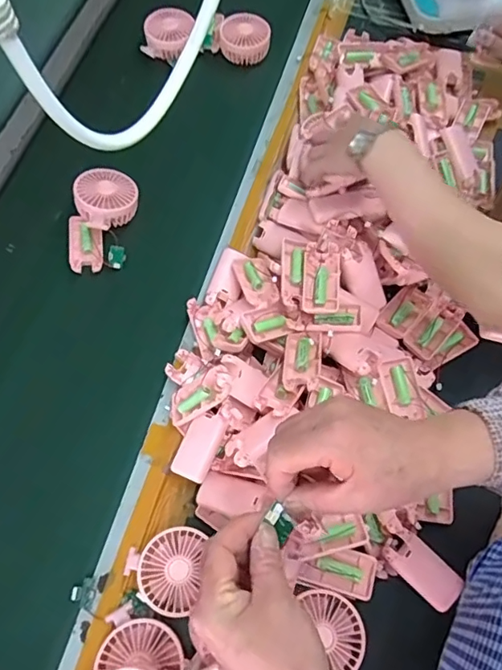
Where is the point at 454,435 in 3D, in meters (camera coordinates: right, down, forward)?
(0.128, 0.063, 0.319)

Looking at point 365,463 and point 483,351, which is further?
point 483,351

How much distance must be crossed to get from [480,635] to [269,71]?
0.970 metres

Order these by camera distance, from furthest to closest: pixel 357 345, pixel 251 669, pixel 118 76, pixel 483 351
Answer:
pixel 118 76 → pixel 483 351 → pixel 357 345 → pixel 251 669

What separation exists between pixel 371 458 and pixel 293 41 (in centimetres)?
91.9

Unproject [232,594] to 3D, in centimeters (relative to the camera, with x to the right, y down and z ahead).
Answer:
(-1.1, 14.9, 29.1)

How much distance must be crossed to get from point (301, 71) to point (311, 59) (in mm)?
49

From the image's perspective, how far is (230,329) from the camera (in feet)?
2.160

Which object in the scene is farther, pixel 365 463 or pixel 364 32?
pixel 364 32

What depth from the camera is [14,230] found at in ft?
2.563

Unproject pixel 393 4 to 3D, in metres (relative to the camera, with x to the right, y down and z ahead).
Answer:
(0.285, -0.661, 1.045)

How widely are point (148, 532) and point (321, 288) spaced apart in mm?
362

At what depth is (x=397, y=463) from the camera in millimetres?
296

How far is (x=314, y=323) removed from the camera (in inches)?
25.53

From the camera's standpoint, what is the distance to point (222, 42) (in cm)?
95.4

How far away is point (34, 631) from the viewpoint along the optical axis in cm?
64.5

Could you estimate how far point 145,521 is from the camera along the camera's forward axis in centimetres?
59.6

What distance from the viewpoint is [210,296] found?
0.700m

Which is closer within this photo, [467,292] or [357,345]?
[467,292]

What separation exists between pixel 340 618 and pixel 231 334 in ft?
1.138

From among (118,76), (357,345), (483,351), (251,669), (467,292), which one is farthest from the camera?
(118,76)

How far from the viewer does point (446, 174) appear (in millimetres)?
758

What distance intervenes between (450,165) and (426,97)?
0.485 feet
